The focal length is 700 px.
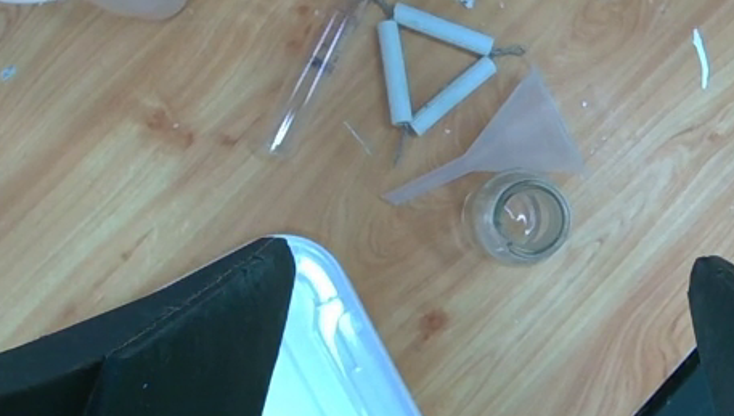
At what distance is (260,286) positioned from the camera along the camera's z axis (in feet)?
0.447

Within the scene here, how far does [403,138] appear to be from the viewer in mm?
367

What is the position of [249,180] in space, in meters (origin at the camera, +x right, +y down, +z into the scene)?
(-0.058, -0.014, 0.371)

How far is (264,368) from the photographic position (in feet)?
0.465

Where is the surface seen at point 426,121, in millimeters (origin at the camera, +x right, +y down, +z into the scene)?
(32, -45, 358)

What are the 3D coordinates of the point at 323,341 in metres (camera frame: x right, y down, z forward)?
(-0.020, 0.067, 0.364)

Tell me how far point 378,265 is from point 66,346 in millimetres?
276

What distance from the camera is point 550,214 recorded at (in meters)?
0.295

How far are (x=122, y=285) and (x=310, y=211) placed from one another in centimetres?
9.9

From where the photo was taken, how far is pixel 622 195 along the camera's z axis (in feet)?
1.188

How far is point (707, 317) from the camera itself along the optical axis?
127 millimetres

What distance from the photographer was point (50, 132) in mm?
375

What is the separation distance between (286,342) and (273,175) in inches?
3.35

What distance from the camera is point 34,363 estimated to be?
0.089 m

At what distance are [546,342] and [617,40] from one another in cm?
16.9

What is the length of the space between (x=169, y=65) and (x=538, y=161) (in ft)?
0.643

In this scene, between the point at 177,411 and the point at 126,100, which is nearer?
the point at 177,411

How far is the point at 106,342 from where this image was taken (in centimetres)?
9.7

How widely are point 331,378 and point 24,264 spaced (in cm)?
16.1

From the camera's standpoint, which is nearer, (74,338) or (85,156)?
(74,338)
